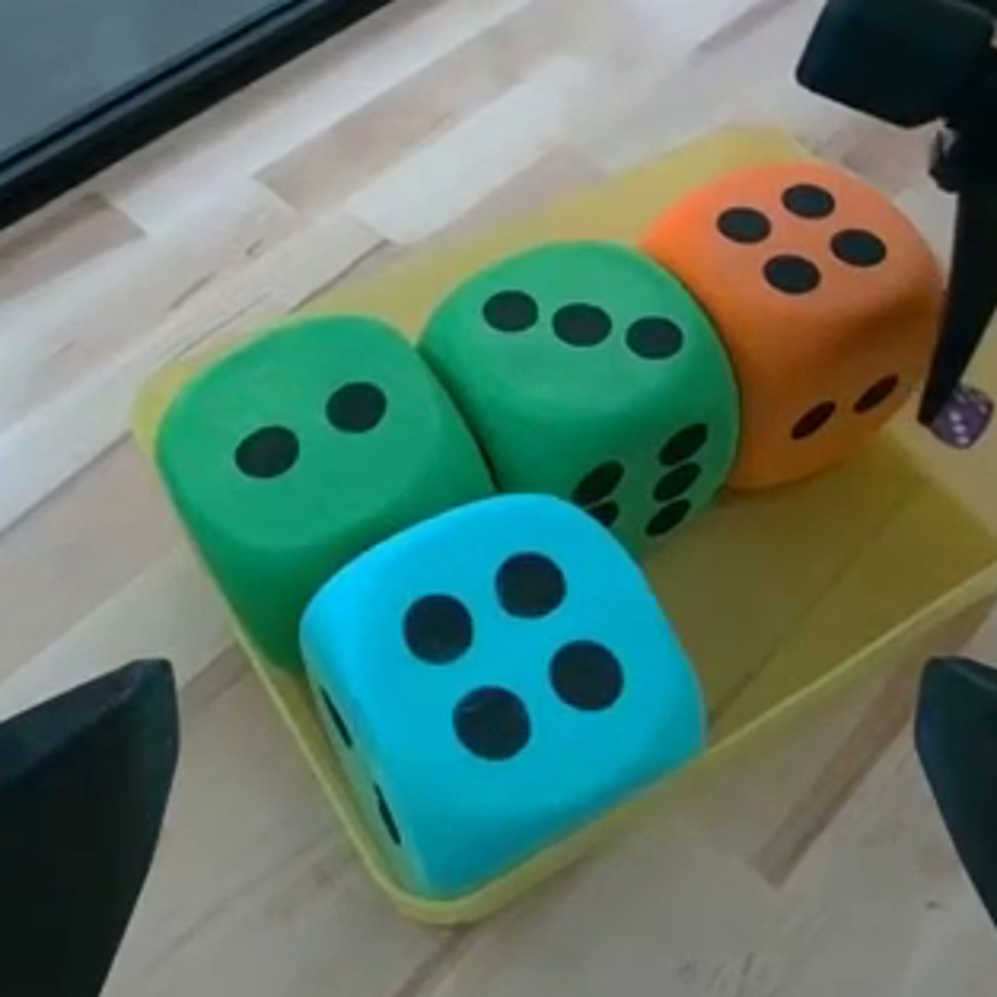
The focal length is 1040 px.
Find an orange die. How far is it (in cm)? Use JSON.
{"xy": [788, 246], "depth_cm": 31.8}
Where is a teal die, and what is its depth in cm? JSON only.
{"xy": [504, 686], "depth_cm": 23.5}
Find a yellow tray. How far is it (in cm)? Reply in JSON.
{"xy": [823, 568], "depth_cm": 35.0}
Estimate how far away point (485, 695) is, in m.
0.234
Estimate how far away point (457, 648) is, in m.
0.239
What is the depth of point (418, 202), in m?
0.452
